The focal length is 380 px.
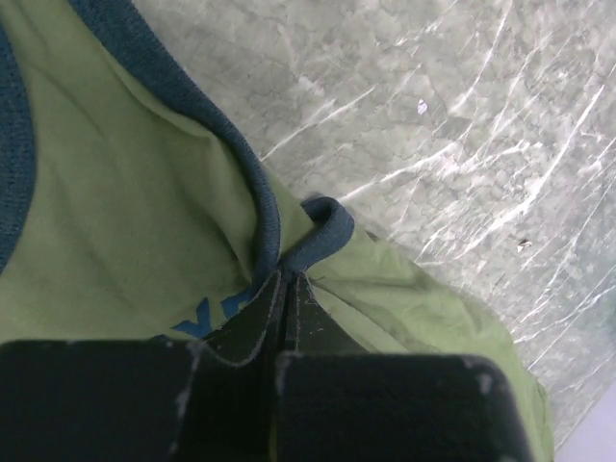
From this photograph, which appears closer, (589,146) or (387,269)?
(387,269)

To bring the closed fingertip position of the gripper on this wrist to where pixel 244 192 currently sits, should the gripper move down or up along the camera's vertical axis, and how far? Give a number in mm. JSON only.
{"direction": "up", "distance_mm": 34}

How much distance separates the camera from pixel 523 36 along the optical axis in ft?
0.680

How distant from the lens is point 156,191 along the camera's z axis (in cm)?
14.3

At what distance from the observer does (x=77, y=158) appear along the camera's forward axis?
12.7 cm

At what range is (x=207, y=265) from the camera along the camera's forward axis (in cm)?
16.3

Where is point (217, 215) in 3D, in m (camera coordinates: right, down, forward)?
(-0.036, -0.007, 0.151)

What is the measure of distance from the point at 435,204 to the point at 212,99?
0.148 metres

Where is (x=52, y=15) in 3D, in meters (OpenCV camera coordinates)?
(-0.075, -0.064, 0.110)

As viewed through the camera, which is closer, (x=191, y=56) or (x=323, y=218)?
(x=191, y=56)

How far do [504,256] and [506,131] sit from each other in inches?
4.29

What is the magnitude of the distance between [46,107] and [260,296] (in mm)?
91

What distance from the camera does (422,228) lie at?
23.4 centimetres

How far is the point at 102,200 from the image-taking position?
0.443ft

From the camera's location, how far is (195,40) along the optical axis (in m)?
0.131

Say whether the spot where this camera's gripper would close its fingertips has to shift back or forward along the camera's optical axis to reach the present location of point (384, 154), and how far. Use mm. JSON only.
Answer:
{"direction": "forward", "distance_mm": 45}

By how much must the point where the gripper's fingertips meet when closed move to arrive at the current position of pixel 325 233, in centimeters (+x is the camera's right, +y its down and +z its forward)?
(1.5, -1.8, 3.0)

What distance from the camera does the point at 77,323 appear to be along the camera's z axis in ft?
0.475

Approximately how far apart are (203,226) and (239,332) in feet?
0.258

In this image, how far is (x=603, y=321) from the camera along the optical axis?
1.643ft

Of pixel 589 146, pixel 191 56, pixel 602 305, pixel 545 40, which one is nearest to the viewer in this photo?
pixel 191 56

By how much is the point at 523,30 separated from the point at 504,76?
0.080ft

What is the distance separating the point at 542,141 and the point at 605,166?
0.365ft

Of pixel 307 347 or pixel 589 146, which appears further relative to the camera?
pixel 589 146

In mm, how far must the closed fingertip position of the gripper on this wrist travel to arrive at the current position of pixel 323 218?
47

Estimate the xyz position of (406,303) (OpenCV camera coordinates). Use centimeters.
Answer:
(6.5, 4.5, 24.3)

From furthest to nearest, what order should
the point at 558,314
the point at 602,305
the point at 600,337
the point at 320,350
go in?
the point at 600,337 > the point at 602,305 > the point at 558,314 > the point at 320,350
